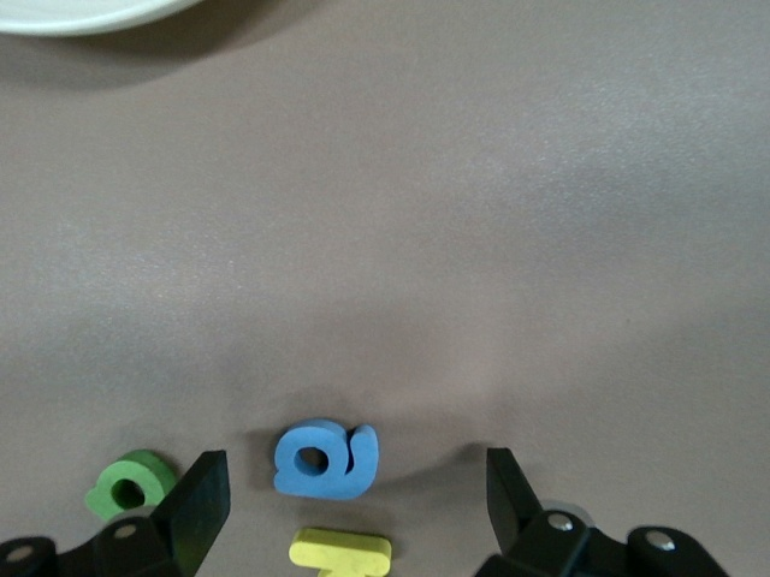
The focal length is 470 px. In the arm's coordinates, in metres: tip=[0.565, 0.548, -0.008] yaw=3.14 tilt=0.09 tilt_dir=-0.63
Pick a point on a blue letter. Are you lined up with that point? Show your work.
Blue letter: pixel (325, 458)
Where the gripper would land: (357, 459)
Offset right in the image ~ -0.009 m
Offset up in the image ~ 0.004 m
Image right, in the arm's axes = (cos(yaw), sin(yaw)) = (cos(3.14), sin(3.14)) = (-1.000, 0.002)
Image up, in the arm's axes = (-sin(yaw), cos(yaw)) = (-0.002, -1.000)
Move = offset right * image right + offset up * image up = -0.009 * (-1.000, 0.002) + 0.004 * (-0.002, -1.000) = (0.009, -0.004) m
Target = tip + move = (0.565, 0.548) + (0.009, -0.004) = (0.574, 0.544) m
Length of the move = sqrt(0.009**2 + (-0.004)**2) = 0.010 m
Lined up (within 0.02 m)? 0.010 < 0.02, so yes
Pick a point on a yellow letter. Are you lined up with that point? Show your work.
Yellow letter: pixel (341, 551)
Where the gripper would land: (357, 459)
Offset right in the image ~ -0.003 m
Offset up in the image ~ -0.024 m
Image right, in the arm's axes = (cos(yaw), sin(yaw)) = (cos(3.14), sin(3.14)) = (-1.000, 0.002)
Image up, in the arm's axes = (-sin(yaw), cos(yaw)) = (-0.002, -1.000)
Move = offset right * image right + offset up * image up = -0.003 * (-1.000, 0.002) + (-0.024) * (-0.002, -1.000) = (0.003, 0.024) m
Target = tip + move = (0.565, 0.548) + (0.003, 0.024) = (0.568, 0.572) m
Length of the move = sqrt(0.003**2 + 0.024**2) = 0.024 m
Lined up (within 0.02 m)? 0.024 >= 0.02, so no
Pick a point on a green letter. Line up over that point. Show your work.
Green letter: pixel (130, 483)
Where the gripper would land: (357, 459)
Offset right in the image ~ -0.078 m
Offset up in the image ~ -0.006 m
Image right, in the arm's axes = (cos(yaw), sin(yaw)) = (cos(3.14), sin(3.14)) = (-1.000, 0.002)
Image up, in the arm's axes = (-sin(yaw), cos(yaw)) = (-0.002, -1.000)
Move = offset right * image right + offset up * image up = -0.078 * (-1.000, 0.002) + (-0.006) * (-0.002, -1.000) = (0.078, 0.006) m
Target = tip + move = (0.565, 0.548) + (0.078, 0.006) = (0.643, 0.554) m
Length of the move = sqrt(0.078**2 + 0.006**2) = 0.078 m
Lined up to begin with (within 0.02 m)? 0.078 >= 0.02, so no
